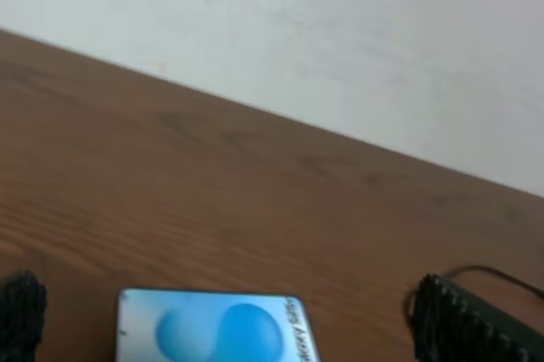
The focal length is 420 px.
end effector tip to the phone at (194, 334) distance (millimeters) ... 245
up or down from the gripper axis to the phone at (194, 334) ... down
